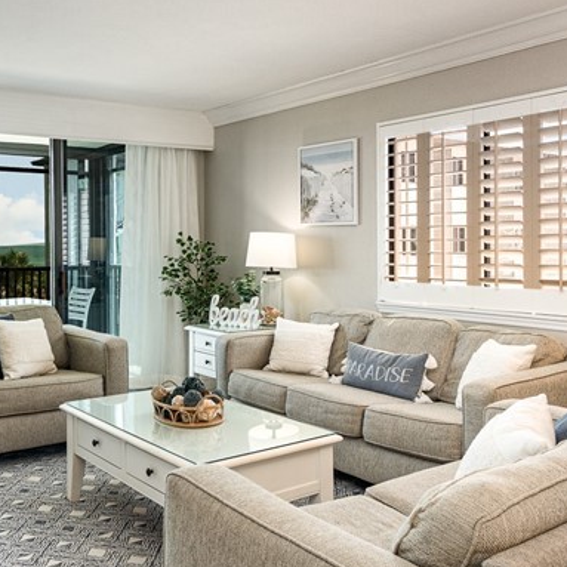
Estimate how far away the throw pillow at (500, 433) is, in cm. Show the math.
Endpoints: (455, 473), (556, 440)
Actual size ~ 29.7 cm
Apparent size = sqrt((556 - 455)**2 + (473 - 440)**2) = 106 px
Focal length ~ 720 px
Distance from the camera = focal length * actual size / apparent size = 720 * 29.7 / 106 = 201.7 cm
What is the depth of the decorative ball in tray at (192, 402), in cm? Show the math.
Endpoints: (152, 402), (224, 402)
Actual size ~ 31.9 cm
Apparent size = 224 - 152 = 72 px
Distance from the camera = focal length * actual size / apparent size = 720 * 31.9 / 72 = 319.0 cm
